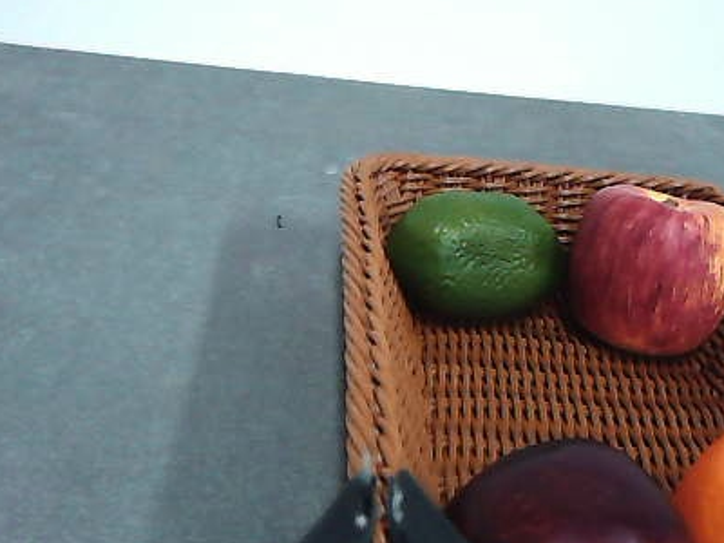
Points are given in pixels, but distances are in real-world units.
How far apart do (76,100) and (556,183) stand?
0.376 m

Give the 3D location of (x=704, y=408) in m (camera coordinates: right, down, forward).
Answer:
(0.143, 0.057, 0.338)

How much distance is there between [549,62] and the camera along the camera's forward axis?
0.726 meters

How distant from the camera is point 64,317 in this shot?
372 mm

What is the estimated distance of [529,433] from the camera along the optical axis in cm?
31.3

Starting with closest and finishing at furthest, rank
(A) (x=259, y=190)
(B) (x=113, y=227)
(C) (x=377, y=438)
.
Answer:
(C) (x=377, y=438) → (B) (x=113, y=227) → (A) (x=259, y=190)

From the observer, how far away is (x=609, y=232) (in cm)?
34.3

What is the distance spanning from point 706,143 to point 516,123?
16.0cm

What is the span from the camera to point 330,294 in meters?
0.411

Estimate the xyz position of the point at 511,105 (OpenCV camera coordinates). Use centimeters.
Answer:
(13.0, -14.4, 71.7)

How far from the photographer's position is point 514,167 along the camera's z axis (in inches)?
16.12

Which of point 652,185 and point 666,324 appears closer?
point 666,324

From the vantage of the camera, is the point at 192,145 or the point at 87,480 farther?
the point at 192,145

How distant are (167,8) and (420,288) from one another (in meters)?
0.452

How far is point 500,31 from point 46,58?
0.379 m

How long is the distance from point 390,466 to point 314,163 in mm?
367

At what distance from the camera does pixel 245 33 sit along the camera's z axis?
0.711 m

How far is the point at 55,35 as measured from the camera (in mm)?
708

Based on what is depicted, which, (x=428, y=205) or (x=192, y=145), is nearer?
(x=428, y=205)

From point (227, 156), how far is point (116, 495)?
1.015 feet

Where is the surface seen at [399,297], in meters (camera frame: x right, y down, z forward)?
(0.016, 0.011, 0.345)

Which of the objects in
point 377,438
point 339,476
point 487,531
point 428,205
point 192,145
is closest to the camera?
point 487,531

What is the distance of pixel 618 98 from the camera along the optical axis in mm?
743
